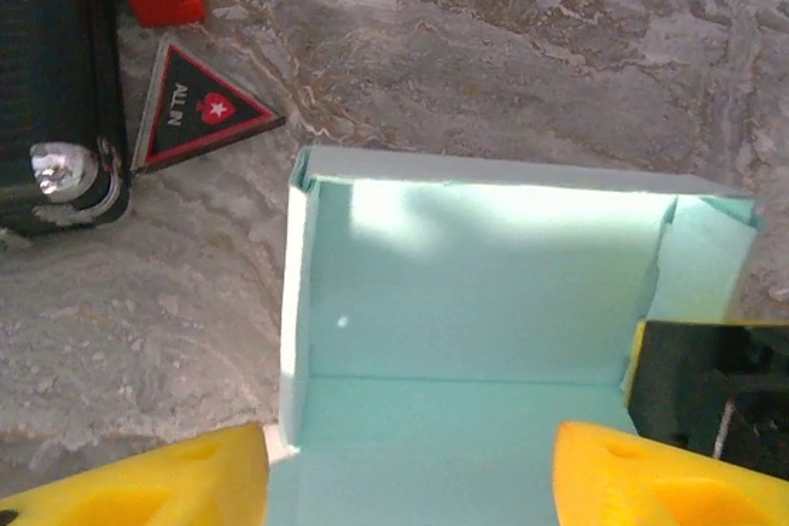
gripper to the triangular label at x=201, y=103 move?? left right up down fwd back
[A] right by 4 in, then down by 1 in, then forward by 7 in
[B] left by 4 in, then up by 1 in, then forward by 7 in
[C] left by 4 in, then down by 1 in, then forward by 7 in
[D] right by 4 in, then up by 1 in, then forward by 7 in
B
